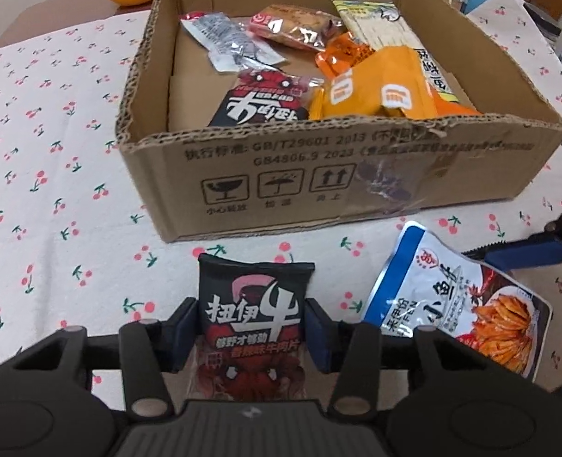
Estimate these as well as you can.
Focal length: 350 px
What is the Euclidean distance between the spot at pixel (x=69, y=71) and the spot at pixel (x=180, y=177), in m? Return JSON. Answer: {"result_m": 0.244}
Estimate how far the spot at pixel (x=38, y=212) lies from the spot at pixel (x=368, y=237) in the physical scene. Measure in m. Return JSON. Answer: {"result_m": 0.208}
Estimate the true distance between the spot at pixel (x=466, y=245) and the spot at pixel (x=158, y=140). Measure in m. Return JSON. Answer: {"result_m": 0.188}
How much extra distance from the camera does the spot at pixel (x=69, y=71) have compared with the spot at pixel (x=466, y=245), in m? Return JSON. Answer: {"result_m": 0.063}
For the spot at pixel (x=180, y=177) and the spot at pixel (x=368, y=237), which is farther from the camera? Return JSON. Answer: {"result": "spot at pixel (x=368, y=237)"}
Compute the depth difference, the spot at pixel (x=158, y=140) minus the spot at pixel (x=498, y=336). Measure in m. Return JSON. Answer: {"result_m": -0.039}
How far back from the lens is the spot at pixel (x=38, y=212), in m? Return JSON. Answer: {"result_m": 0.183}
